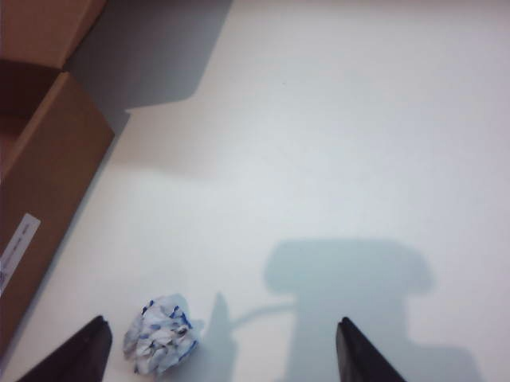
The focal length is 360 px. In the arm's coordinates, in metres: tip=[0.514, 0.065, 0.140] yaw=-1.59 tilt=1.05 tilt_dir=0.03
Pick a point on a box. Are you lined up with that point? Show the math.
Box: pixel (56, 135)
Going straight down, the gripper lands at: (257, 357)
Error right in the image ~ -0.108 m
Error up in the image ~ 0.103 m
Image right, in the arm's axes = (cos(yaw), sin(yaw)) = (cos(-1.59), sin(-1.59)) = (-0.019, -1.000)
Image up, in the arm's axes = (-sin(yaw), cos(yaw)) = (1.000, -0.019)
Move = error right * image right + error up * image up = -0.108 * (-0.019, -1.000) + 0.103 * (1.000, -0.019) = (0.105, 0.106) m
Goal = tip + move = (0.514, 0.065) + (0.105, 0.106) = (0.619, 0.171) m
Distance to move = sqrt(0.105**2 + 0.106**2) = 0.149 m
Lined up (within 0.02 m)? 0.149 >= 0.02, so no
